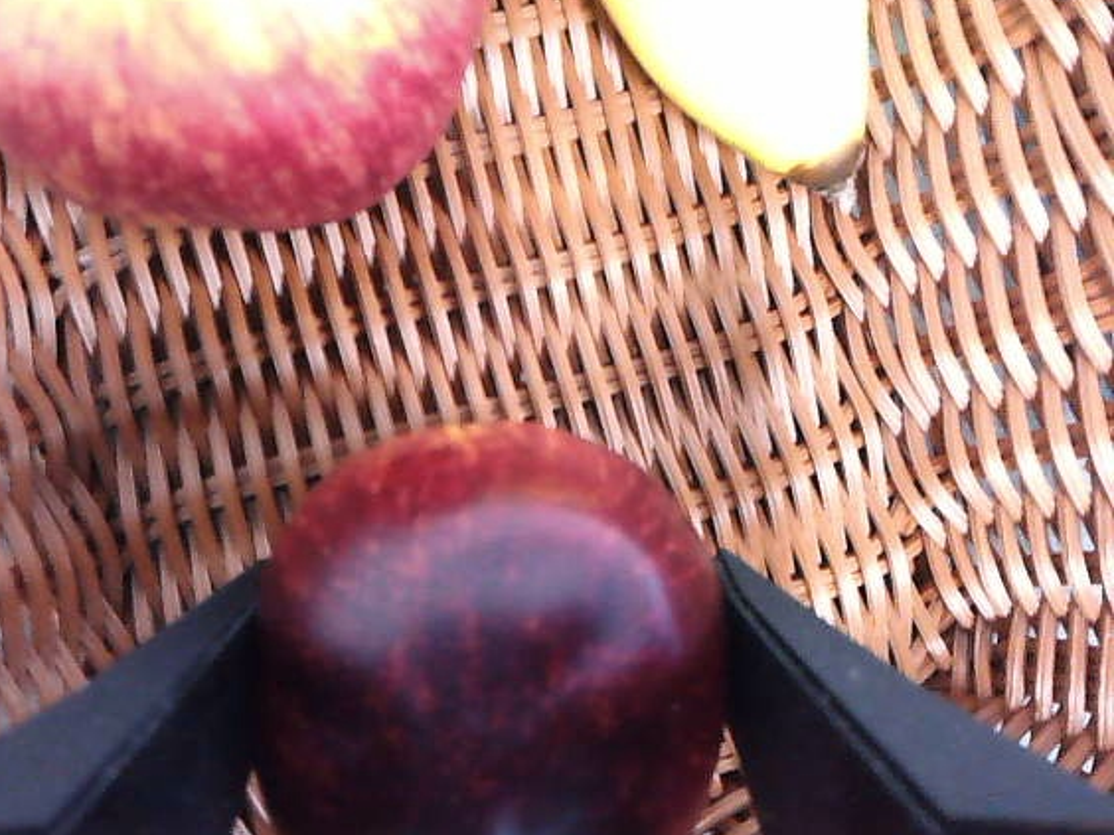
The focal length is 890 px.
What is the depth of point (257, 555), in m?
0.149
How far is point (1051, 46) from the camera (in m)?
0.124
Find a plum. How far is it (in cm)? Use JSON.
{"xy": [492, 644], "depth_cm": 9.2}
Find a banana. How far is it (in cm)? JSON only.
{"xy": [731, 10], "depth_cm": 12.8}
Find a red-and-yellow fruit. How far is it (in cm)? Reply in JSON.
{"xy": [186, 28], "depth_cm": 8.9}
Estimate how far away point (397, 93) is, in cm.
10.4
